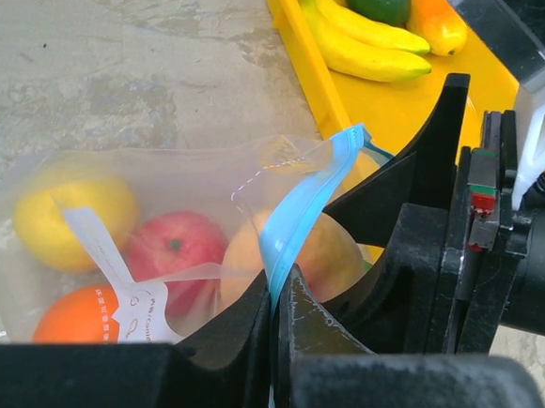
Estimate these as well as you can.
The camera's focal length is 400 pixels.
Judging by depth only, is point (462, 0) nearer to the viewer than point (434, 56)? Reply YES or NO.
YES.
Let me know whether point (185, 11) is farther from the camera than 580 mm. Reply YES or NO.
NO.
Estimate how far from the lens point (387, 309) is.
Approx. 112 mm.
